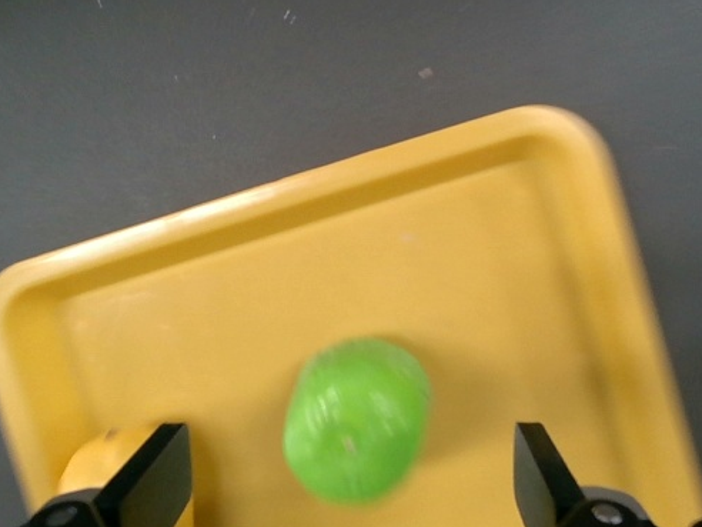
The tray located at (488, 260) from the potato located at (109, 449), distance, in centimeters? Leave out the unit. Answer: 22.0
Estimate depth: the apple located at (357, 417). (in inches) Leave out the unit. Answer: 9.4
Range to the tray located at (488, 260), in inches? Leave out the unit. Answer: 11.8
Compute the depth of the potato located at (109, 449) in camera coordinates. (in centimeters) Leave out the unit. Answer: 28.7
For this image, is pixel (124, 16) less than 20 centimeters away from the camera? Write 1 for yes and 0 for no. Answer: 0
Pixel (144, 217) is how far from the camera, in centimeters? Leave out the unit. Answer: 31.7
